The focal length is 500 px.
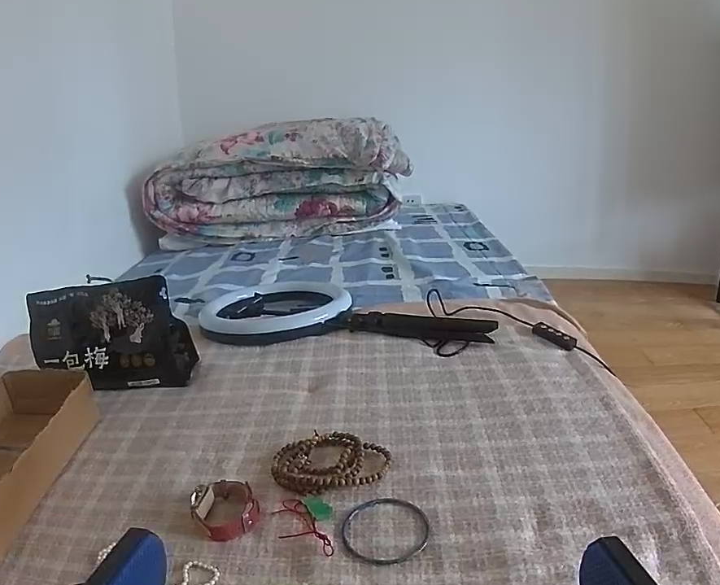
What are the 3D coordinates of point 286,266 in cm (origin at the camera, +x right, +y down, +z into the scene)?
(-16.8, -6.2, 115.1)

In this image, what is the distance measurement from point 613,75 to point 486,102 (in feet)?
1.77

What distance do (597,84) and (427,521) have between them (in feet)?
6.07

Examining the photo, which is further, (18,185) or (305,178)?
(305,178)

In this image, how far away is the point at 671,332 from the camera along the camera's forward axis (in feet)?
4.73

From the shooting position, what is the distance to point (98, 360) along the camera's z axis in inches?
23.95

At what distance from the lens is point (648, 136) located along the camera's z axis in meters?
1.71

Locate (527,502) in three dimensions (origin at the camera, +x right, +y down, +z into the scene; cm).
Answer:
(14.5, 17.6, 38.5)

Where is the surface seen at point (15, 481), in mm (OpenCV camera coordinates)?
(-324, 158, 360)

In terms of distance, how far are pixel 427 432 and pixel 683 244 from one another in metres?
1.95

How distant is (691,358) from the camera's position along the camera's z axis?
1.27 meters

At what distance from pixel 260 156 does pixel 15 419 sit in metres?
0.94

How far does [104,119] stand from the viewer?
1.18 meters

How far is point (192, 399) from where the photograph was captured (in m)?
0.58

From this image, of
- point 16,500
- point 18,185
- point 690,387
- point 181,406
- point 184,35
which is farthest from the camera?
point 184,35

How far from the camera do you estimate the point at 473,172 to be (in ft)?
5.92

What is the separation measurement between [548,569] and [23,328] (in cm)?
97.1

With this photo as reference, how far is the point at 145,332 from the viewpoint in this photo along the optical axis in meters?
0.60

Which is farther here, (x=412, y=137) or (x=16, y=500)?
(x=412, y=137)

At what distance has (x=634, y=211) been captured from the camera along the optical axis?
1.82 m

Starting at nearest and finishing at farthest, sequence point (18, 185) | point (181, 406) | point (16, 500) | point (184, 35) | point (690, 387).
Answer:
point (16, 500), point (181, 406), point (18, 185), point (690, 387), point (184, 35)

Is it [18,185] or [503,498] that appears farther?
[18,185]

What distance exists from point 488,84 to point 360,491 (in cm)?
165.9
